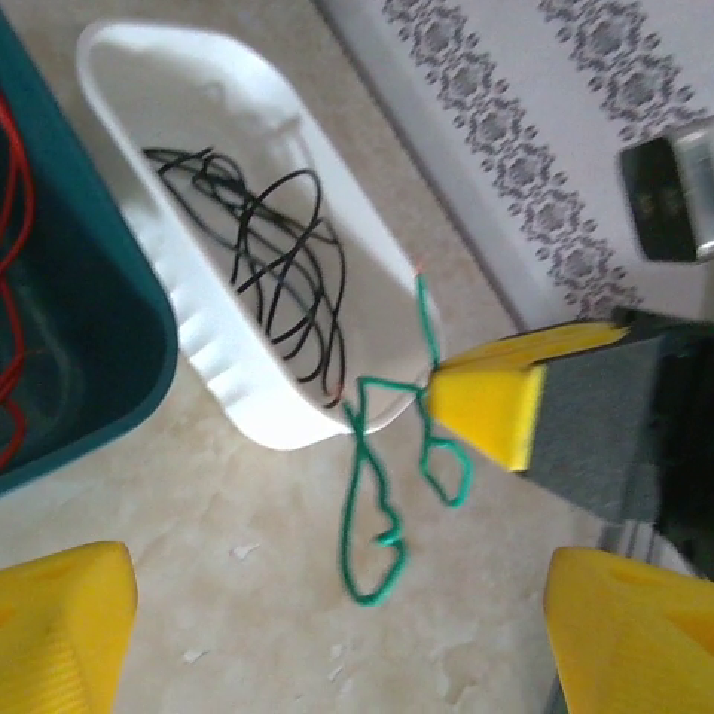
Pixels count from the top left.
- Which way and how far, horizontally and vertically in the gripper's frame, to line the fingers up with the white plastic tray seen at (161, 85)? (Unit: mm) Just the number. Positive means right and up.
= (-100, 68)
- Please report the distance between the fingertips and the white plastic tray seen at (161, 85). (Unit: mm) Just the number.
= 314
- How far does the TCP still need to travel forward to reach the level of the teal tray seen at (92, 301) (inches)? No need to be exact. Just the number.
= 7
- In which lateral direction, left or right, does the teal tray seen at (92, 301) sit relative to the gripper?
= left
